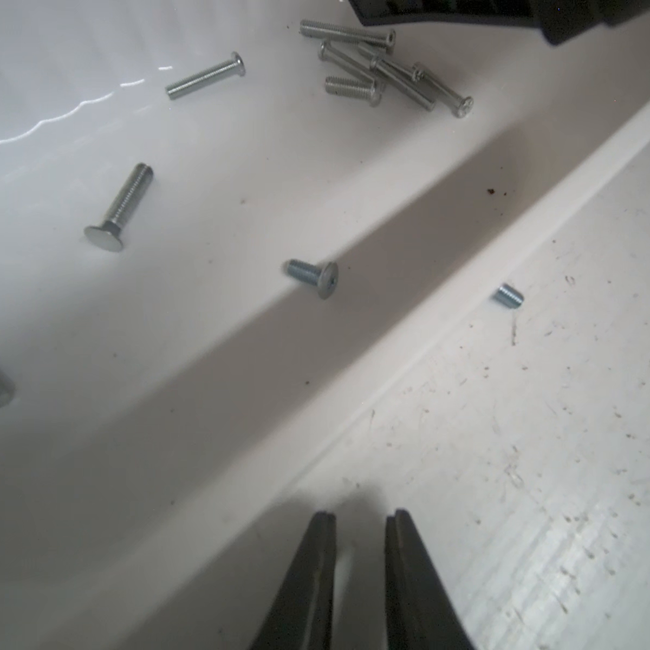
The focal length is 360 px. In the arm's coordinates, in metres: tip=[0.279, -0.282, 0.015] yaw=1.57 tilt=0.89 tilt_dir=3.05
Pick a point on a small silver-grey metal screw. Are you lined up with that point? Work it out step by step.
Small silver-grey metal screw: pixel (103, 235)
Spot straight below the gripper: (361, 522)
Error right in the image ≈ -0.085 m
Error up in the image ≈ 0.079 m
Image right, in the arm's axes = (cos(yaw), sin(yaw)) = (cos(1.57), sin(1.57)) = (0.001, 1.000)
Image up, in the arm's axes = (-sin(yaw), cos(yaw)) = (-1.000, 0.001)
Move = error right × image right + error up × image up = -0.085 × (0.001, 1.000) + 0.079 × (-1.000, 0.001) = (-0.079, -0.085) m
Target = tip + move = (0.279, -0.282) + (-0.079, -0.085) = (0.200, -0.367) m
Distance to move = √((-0.079)² + (-0.085)²) = 0.116 m
Lined up (within 0.02 m)? 0.116 ≥ 0.02, so no
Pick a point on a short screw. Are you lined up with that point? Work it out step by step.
Short screw: pixel (461, 104)
Spot straight below the gripper: (361, 522)
Error right in the image ≈ 0.043 m
Error up in the image ≈ 0.150 m
Image right, in the arm's axes = (cos(yaw), sin(yaw)) = (cos(1.57), sin(1.57)) = (0.001, 1.000)
Image up, in the arm's axes = (-sin(yaw), cos(yaw)) = (-1.000, 0.001)
Move = error right × image right + error up × image up = 0.043 × (0.001, 1.000) + 0.150 × (-1.000, 0.001) = (-0.150, 0.043) m
Target = tip + move = (0.279, -0.282) + (-0.150, 0.043) = (0.129, -0.239) m
Distance to move = √((-0.150)² + 0.043²) = 0.156 m
Lined up (within 0.02 m)? 0.156 ≥ 0.02, so no
